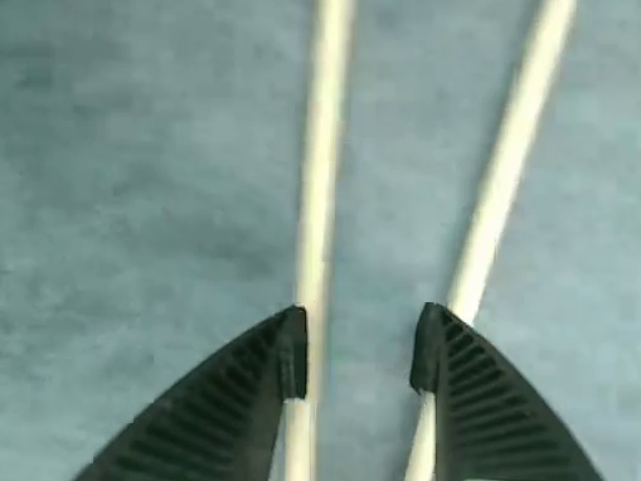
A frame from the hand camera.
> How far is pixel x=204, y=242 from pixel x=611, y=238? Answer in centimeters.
9.5 cm
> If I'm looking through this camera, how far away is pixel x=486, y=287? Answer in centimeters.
13.3 cm
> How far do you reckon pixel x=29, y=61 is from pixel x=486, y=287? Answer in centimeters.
11.7 cm
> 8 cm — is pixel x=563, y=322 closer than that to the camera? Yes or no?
no
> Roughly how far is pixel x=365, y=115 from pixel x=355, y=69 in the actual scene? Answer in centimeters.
1.0 cm
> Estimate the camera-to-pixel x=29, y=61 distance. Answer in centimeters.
13.1 cm
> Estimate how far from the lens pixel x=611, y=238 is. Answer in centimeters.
13.0 cm
